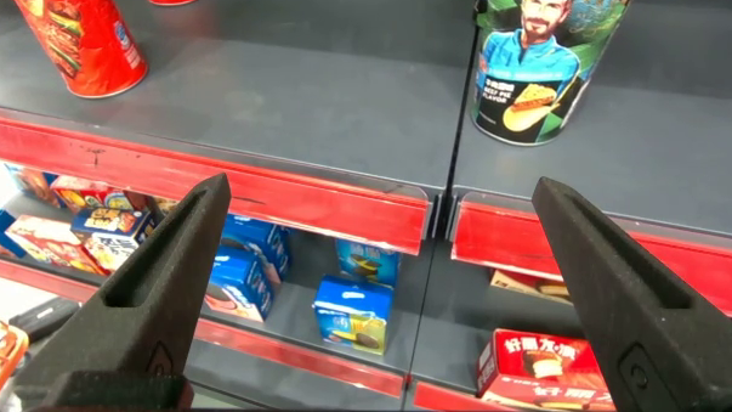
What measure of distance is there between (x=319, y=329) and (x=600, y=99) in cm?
45.6

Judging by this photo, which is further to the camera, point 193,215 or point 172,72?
point 172,72

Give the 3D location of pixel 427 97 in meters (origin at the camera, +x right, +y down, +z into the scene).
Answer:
(0.049, -0.087, 0.318)

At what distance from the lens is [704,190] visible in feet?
0.828

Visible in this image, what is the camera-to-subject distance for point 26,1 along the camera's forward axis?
0.879 ft

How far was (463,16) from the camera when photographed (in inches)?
15.65

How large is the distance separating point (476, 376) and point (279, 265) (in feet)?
1.120

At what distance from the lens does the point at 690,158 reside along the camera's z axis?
0.270 meters

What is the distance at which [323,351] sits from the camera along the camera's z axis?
604 millimetres

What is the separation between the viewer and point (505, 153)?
278 millimetres

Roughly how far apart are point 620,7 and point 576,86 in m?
0.048

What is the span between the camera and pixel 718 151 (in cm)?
27.3

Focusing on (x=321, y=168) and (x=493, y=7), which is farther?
(x=321, y=168)

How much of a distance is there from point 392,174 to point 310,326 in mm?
424

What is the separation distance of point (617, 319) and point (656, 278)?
12mm

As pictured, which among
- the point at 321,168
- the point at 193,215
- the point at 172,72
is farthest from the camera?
the point at 172,72

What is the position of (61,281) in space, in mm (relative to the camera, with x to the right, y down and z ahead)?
(-513, 127, 652)

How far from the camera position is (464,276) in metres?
0.684

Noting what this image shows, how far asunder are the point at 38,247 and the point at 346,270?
0.510 metres

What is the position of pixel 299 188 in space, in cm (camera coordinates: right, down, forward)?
(-4.7, -1.2, 27.8)

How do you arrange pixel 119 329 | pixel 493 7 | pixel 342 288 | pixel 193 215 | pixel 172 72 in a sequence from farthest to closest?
pixel 342 288 → pixel 172 72 → pixel 493 7 → pixel 193 215 → pixel 119 329

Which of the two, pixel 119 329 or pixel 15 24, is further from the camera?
pixel 15 24

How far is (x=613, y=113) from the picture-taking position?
300 mm
